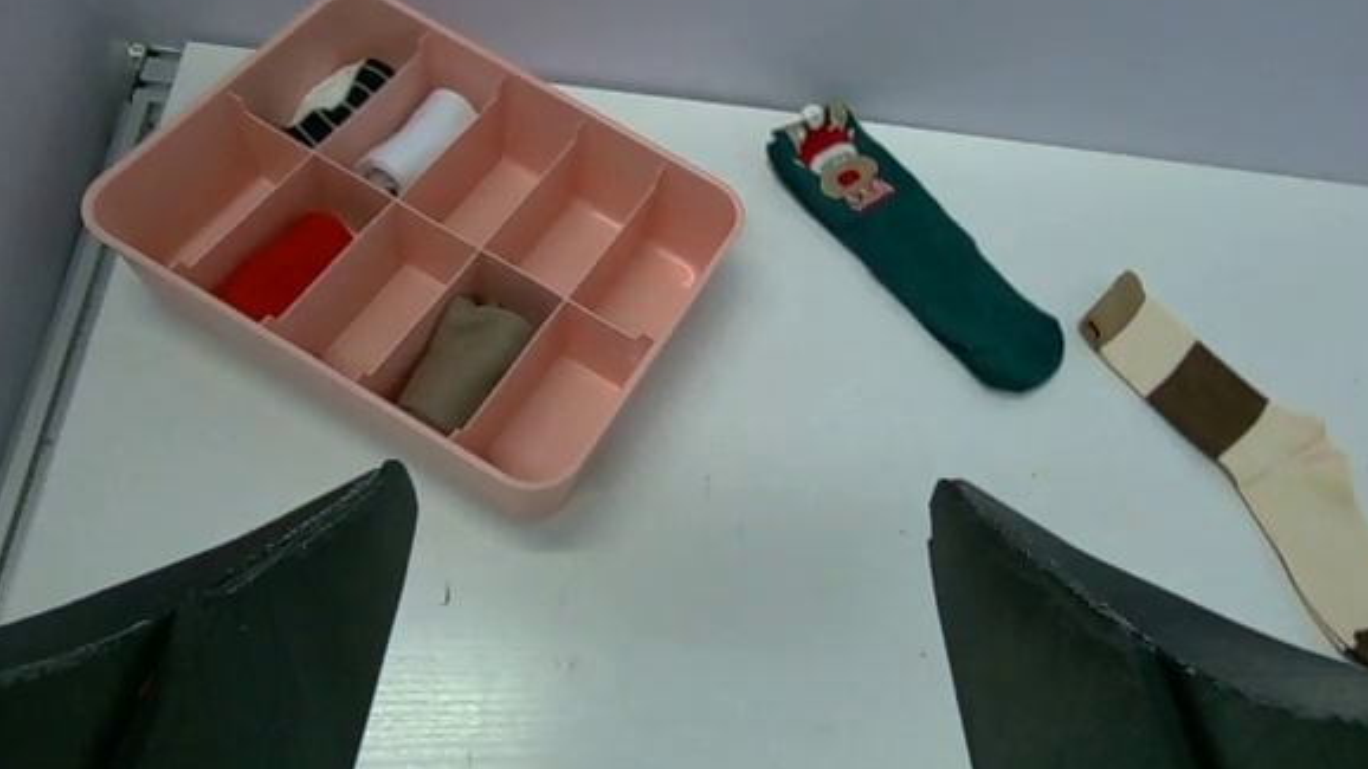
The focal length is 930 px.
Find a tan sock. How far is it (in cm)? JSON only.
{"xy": [1281, 460], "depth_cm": 65.2}
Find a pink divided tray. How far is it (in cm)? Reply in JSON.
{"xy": [550, 214], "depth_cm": 61.8}
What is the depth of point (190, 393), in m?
0.538
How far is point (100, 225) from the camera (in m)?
0.485
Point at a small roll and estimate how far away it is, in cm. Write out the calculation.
Position in the image: (443, 117)
Opposite edges: (374, 183), (460, 98)
Span in pixels = √((460 − 374)² + (183 − 98)²) = 121 px
Real span ≈ 7.9 cm
Distance from the camera = focal length × real span ÷ span in pixels = 930 × 7.9 ÷ 121 = 60.7 cm
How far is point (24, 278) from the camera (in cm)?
54.8
